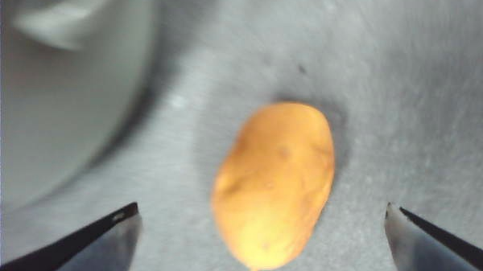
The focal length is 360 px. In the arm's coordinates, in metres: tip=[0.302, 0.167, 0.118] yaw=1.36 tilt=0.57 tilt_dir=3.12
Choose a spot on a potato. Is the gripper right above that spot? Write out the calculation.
Potato: at (274, 182)
Where the gripper would land: (274, 211)
Offset right in the picture ~ 0.000 m
Offset up in the picture ~ 0.014 m
Picture right, in the arm's axes = (cos(yaw), sin(yaw)) = (cos(1.36), sin(1.36)) = (0.209, 0.978)
Picture up, in the arm's axes = (-sin(yaw), cos(yaw)) = (-0.978, 0.209)
Move = offset right * picture right + offset up * picture up = 0.000 * (0.209, 0.978) + 0.014 * (-0.978, 0.209) = (-0.014, 0.003) m
Goal = tip + move = (0.302, 0.167) + (-0.014, 0.003) = (0.288, 0.170) m
Length of the move = sqrt((-0.014)**2 + 0.003**2) = 0.014 m
Lined up (within 0.02 m)? 0.014 < 0.02, so yes
